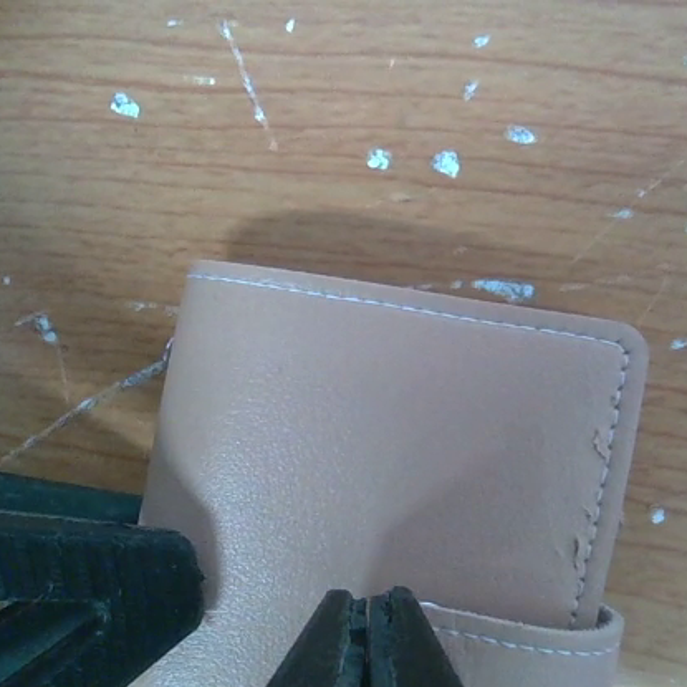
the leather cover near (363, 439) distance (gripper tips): 2.6cm
